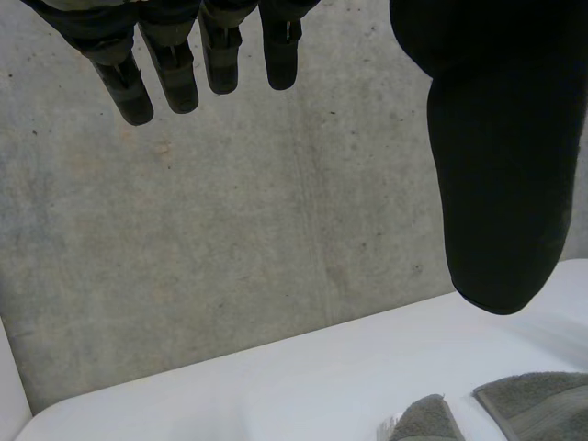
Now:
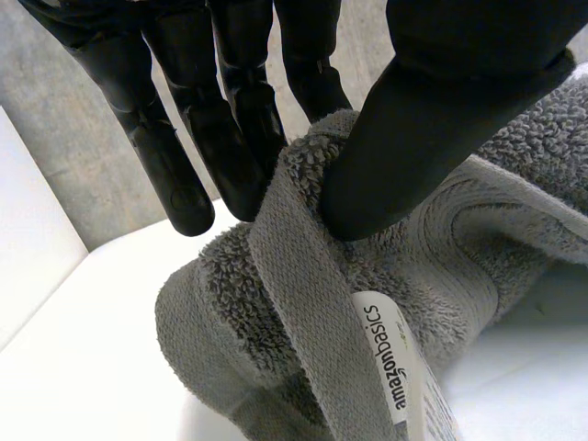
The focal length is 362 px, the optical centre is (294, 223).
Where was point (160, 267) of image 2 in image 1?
out of view
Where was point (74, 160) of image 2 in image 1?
[42, 323]
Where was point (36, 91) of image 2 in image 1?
[24, 262]
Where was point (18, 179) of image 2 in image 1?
out of view
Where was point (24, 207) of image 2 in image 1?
out of view
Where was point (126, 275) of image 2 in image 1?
out of view
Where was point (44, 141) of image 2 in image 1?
[18, 305]
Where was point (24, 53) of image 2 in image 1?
[23, 232]
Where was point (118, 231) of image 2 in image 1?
[68, 392]
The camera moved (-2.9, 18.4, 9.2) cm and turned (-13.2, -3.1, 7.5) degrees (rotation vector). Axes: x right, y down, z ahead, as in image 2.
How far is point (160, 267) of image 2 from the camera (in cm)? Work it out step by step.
In image 1: out of view, so can't triangulate
Estimated depth ≈ 46.9 cm
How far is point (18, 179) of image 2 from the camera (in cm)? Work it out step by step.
In image 1: out of view, so can't triangulate
Estimated depth ≈ 52.4 cm
